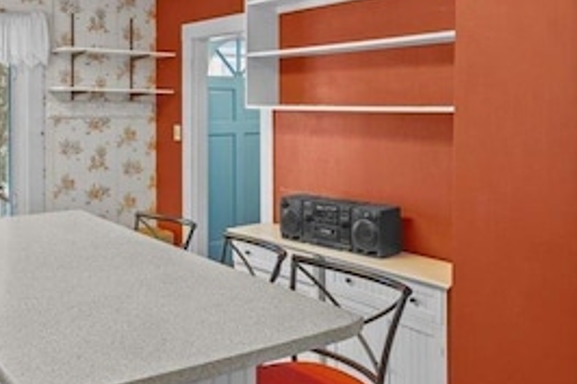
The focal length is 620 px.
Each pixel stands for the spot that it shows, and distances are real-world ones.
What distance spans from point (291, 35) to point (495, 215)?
1728 mm

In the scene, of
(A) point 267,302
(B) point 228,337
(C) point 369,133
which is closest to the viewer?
(B) point 228,337

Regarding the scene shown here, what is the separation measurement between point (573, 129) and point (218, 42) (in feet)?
10.7

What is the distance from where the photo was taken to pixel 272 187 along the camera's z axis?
404 centimetres

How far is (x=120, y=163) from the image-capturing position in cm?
472

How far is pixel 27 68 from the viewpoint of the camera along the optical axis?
13.5 ft

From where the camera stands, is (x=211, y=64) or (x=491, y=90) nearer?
(x=491, y=90)

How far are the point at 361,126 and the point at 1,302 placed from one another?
237 centimetres

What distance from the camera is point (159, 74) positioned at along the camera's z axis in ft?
15.8

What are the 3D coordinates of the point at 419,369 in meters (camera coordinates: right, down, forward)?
(0.52, 0.75, 2.95)

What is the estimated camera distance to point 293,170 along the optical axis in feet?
12.8

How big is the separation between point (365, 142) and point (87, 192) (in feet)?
7.26

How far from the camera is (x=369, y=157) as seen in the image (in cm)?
348

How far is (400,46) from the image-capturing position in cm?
320

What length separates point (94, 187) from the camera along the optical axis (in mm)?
4583

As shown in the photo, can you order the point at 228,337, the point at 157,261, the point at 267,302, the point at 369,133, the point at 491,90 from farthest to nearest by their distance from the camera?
1. the point at 369,133
2. the point at 491,90
3. the point at 157,261
4. the point at 267,302
5. the point at 228,337

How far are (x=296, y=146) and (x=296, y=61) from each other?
0.51m

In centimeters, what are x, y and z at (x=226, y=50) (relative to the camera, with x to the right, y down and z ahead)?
(-55, -124, 534)

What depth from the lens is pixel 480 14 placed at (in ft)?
8.55

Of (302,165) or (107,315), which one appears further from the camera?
(302,165)

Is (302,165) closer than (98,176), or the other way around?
(302,165)

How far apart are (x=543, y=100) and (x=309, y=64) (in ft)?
5.03

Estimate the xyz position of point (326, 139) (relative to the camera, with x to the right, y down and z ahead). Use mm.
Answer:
(189, -311, 3690)
